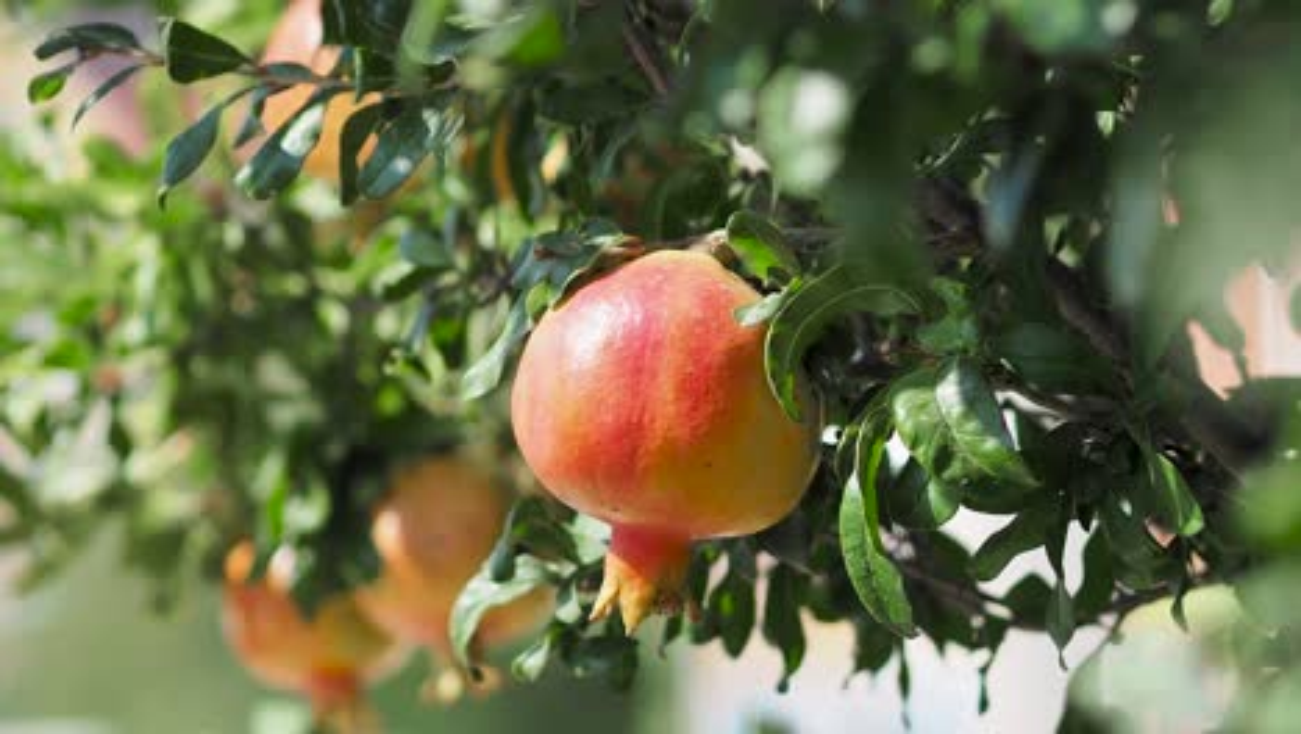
1. What margin of depth does the spot at pixel (x=957, y=329) have over the spot at pixel (x=1274, y=73)? Answer in a sentence.
The extra depth of the spot at pixel (x=957, y=329) over the spot at pixel (x=1274, y=73) is 9.6 inches.
2. How far away does the green leaf @ (x=868, y=543) sit from the point where this was shot? Answer in a sentence.
The range from the camera to the green leaf @ (x=868, y=543) is 36.2 inches.
3. Find the real distance, not the image one, between the spot at pixel (x=957, y=329) and the pomegranate @ (x=660, y=421). Answer in a sentence.
From the spot at pixel (x=957, y=329) to the pomegranate @ (x=660, y=421) it is 3.6 inches.
4. Determine the distance from the green leaf @ (x=868, y=543) to the spot at pixel (x=657, y=454). Answer in a sentence.
The straight-line distance between the green leaf @ (x=868, y=543) and the spot at pixel (x=657, y=454) is 2.7 inches.
5. Work out how far the pomegranate @ (x=660, y=421) is from the camera's viewpoint. Answer in a sentence.
The pomegranate @ (x=660, y=421) is at a depth of 35.3 inches.
6. Compute the norm of the vector from the spot at pixel (x=868, y=296) to the spot at pixel (x=1274, y=73). Answer in a sentence.
The segment joining the spot at pixel (x=868, y=296) and the spot at pixel (x=1274, y=73) has a length of 10.0 inches.
7. I want to know how far the spot at pixel (x=868, y=296) is from the camera. Answer in a sentence.
The distance from the camera to the spot at pixel (x=868, y=296) is 36.2 inches.
